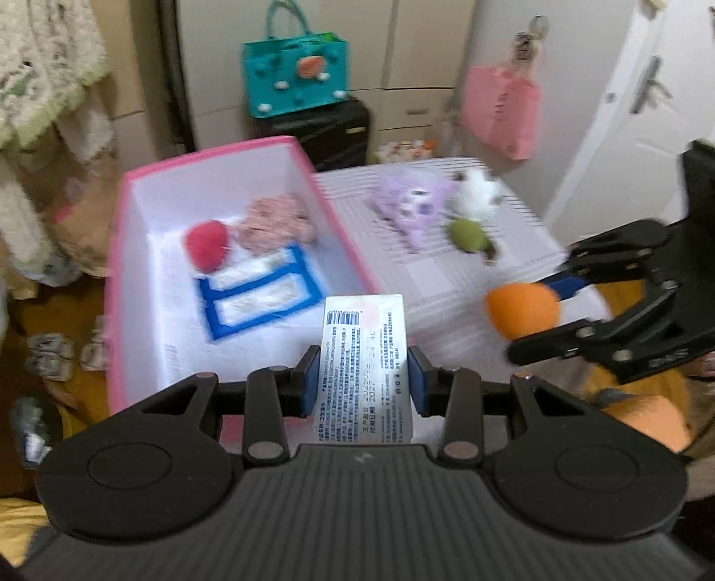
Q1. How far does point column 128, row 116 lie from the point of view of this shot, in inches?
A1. Approximately 34 inches.

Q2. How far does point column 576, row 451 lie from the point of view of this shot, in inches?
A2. Approximately 2 inches.

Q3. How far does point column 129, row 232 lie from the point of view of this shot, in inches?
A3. Approximately 11 inches.

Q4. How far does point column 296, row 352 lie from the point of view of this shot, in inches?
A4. Approximately 12 inches.

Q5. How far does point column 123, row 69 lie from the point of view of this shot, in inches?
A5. Approximately 28 inches.

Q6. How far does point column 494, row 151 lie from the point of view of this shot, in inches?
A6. Approximately 45 inches.

